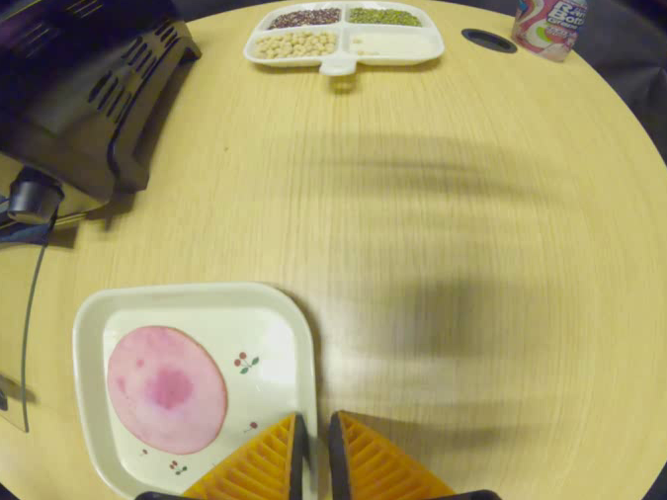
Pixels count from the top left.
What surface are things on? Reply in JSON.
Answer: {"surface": "light wooden table"}
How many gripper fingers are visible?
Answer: Two fingers
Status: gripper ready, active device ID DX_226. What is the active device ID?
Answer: DX_226
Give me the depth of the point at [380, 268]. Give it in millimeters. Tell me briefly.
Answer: The camera is separated from the point at [380, 268] by 147 millimeters.
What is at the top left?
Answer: It is a black appliance with slots in its side and a knob, like a toaster oven.
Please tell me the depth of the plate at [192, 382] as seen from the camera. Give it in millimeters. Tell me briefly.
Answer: In this image, the depth of the plate at [192, 382] is roughly 133 millimeters.
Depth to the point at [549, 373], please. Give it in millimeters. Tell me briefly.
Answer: Along the camera's viewing axis, the point at [549, 373] is 121 millimeters out.
